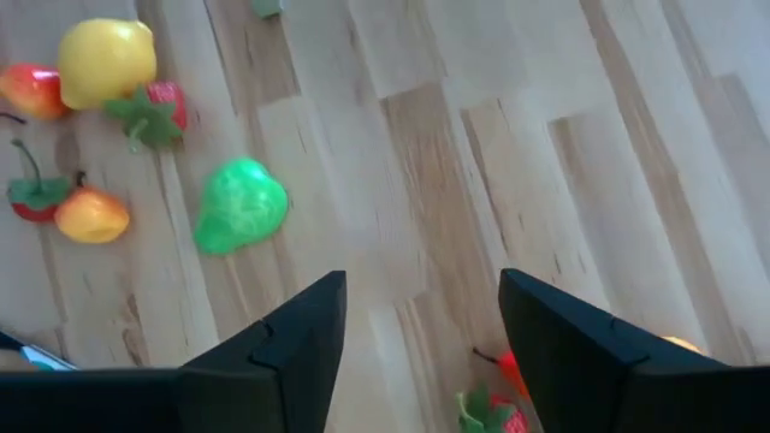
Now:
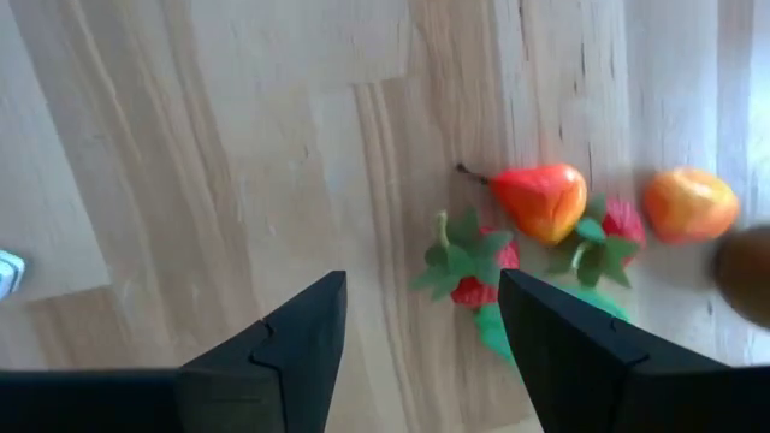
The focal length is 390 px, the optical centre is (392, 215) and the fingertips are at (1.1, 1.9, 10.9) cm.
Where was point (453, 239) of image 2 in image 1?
[471, 413]
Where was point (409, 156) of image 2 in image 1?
[437, 345]
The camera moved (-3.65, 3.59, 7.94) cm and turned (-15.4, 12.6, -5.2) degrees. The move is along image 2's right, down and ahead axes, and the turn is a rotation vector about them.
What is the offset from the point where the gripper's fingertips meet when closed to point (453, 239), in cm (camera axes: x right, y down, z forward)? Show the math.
Match in image 1: (471, 413)
Lens distortion: small
Without the rotation = (471, 413) rotated by (15.4, -12.6, 5.2) degrees = (369, 294)
Shift in x = 369 - 453 = -84 px
Pixels from centre = 369 - 392 = -23 px
Depth = (focal length · move right - pixels from centre · move ahead) / shift = (390 · (-3.65) - (-23) · 7.94) / (-84) = (-1423.5 - (-182.62)) / (-84) = -1240.88 / (-84) = 14.8 cm
Right of the camera = (x - centre x) · depth / focal length = (453 - 392) · 14.8 / 390 = 2.3 cm
Down from the camera = (y - centre y) · depth / focal length = (239 - 215) · 14.8 / 390 = 0.9 cm
From the fingertips = (right, down, depth) - fingertips = (2.3, 0.9, 14.8) - (1.1, 1.9, 10.9) = (1.2, -1.0, 3.9) cm
Would closing now pinch that exact spot? no
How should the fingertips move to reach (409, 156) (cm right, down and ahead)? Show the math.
Match in image 1: (437, 345)
Lens distortion: small
Without the rotation = (437, 345) rotated by (15.4, -12.6, 5.2) degrees = (344, 235)
Shift in y = 235 - 156 = 79 px
Pixels from centre = 235 - 215 = 20 px
Depth = (focal length · move down - pixels from centre · move ahead) / shift = (390 · 3.59 - 20 · 7.94) / 79 = (1400.1 - 158.8) / 79 = 1241.3 / 79 = 15.7 cm
Right of the camera = (x - centre x) · depth / focal length = (409 - 392) · 15.7 / 390 = 0.7 cm
Down from the camera = (y - centre y) · depth / focal length = (156 - 215) · 15.7 / 390 = -2.4 cm
From the fingertips = (right, down, depth) - fingertips = (0.7, -2.4, 15.7) - (1.1, 1.9, 10.9) = (-0.4, -4.3, 4.8) cm
Would closing now pinch that exact spot? no
